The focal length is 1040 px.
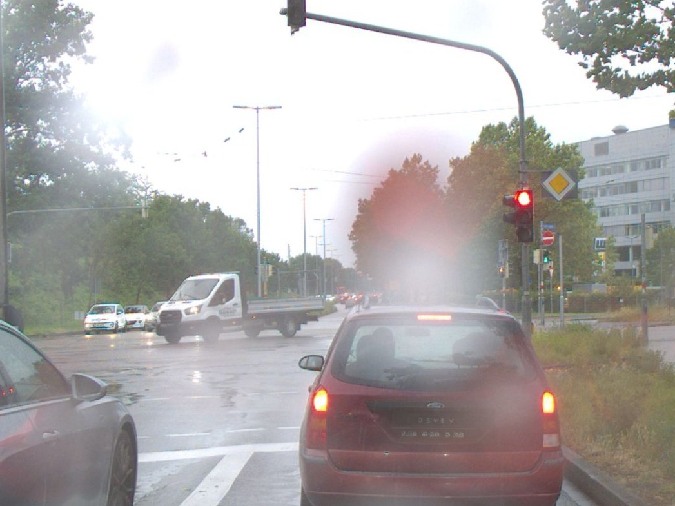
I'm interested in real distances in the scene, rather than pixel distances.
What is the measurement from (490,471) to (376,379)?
83 cm

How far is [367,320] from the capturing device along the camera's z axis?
246 inches

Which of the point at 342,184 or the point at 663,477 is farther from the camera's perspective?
the point at 663,477

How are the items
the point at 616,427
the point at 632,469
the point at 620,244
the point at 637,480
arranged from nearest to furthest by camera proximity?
1. the point at 620,244
2. the point at 637,480
3. the point at 632,469
4. the point at 616,427

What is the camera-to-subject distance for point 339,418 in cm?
602

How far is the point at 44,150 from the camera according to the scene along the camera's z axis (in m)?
62.5

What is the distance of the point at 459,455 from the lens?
19.6 feet

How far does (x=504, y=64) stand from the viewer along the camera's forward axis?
1677cm

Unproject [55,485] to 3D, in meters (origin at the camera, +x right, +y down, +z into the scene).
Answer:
(-1.36, 1.07, 5.06)

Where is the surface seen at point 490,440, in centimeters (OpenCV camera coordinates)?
(90, 105, 603)

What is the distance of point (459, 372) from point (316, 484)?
1.04m

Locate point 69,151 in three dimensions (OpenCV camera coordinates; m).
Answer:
(-16.78, -6.06, 66.64)

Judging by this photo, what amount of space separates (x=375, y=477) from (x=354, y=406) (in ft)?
1.35

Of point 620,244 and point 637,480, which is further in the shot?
point 637,480

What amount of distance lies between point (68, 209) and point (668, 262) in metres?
55.8

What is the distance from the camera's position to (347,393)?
6.06 m

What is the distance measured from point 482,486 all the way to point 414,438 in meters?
0.47

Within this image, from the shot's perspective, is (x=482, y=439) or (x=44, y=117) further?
(x=44, y=117)

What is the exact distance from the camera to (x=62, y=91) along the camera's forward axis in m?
69.9

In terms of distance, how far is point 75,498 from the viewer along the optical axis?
210 inches

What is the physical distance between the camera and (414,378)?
608cm

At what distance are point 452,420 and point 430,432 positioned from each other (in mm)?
141

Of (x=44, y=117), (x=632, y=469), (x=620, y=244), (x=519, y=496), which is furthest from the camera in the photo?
(x=44, y=117)
